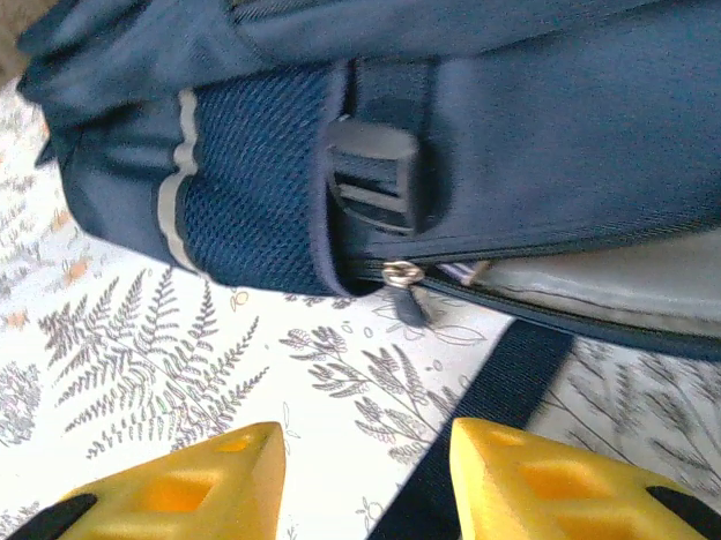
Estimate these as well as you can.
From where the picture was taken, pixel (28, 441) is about 22.0cm away.
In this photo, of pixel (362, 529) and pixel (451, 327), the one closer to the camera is pixel (362, 529).
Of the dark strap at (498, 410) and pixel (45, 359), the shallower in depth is the dark strap at (498, 410).
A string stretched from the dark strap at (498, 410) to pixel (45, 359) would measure 23.8cm.
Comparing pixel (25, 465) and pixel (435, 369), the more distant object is pixel (25, 465).
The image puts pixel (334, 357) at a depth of 20.0cm.
